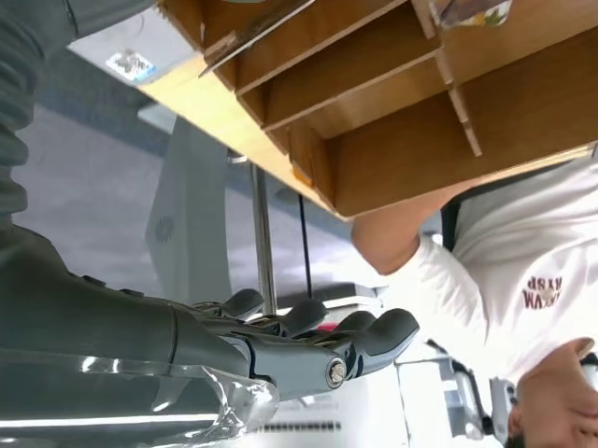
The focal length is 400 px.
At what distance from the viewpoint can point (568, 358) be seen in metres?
0.788

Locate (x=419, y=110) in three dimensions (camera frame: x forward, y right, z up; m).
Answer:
(0.288, 0.085, 0.081)

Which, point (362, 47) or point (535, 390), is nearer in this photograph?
point (362, 47)

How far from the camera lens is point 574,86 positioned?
0.232 meters

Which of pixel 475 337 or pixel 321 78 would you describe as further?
pixel 475 337

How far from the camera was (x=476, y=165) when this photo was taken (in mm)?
251

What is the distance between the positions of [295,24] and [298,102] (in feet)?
0.137

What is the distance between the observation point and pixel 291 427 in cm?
621.0

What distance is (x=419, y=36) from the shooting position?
0.198 metres

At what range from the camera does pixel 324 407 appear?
6.033 metres

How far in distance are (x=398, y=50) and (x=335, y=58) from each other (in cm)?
3.7

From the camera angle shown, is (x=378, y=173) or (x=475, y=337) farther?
(x=475, y=337)

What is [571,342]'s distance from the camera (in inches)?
31.82

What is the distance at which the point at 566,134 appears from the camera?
0.227 meters

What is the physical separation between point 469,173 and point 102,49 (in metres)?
0.250

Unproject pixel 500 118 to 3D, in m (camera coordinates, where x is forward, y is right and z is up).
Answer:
(0.250, 0.125, 0.066)

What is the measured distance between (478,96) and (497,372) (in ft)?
2.491
